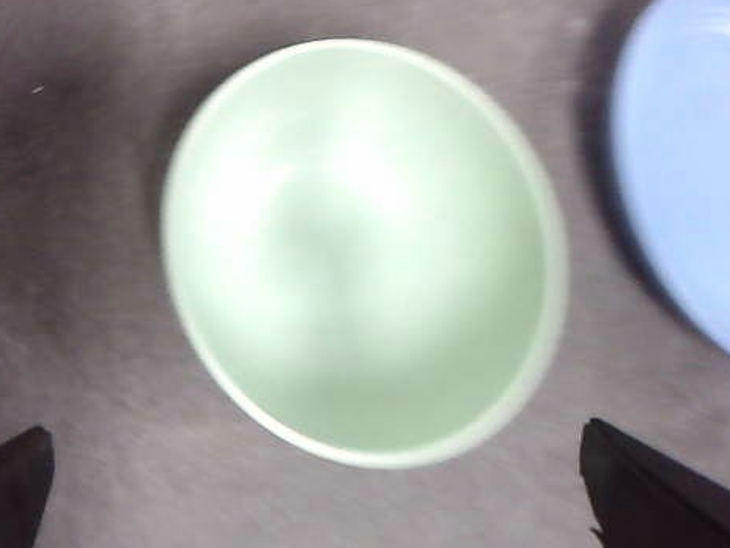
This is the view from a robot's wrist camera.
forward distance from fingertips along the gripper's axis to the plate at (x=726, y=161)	24 cm
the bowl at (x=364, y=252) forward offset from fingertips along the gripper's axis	17 cm
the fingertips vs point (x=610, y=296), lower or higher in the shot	lower
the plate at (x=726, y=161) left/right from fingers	right 20 cm
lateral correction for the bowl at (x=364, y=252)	right
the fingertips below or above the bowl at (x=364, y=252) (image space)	below
